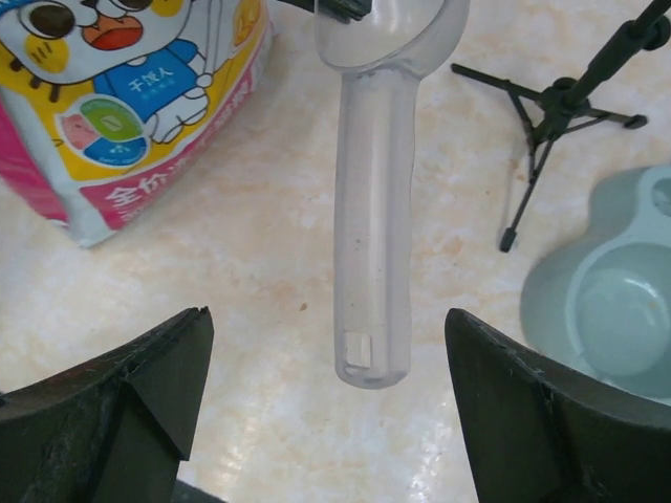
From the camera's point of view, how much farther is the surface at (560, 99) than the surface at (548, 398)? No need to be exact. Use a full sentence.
Relative to the surface at (548, 398), the surface at (560, 99) is further back by 28 centimeters.
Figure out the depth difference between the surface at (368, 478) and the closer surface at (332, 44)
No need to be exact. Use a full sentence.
The range offset of the surface at (368, 478) beyond the surface at (332, 44) is 19 centimeters.
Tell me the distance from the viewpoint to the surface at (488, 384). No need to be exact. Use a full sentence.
Measured from the camera, the surface at (488, 384) is 10 centimeters away.
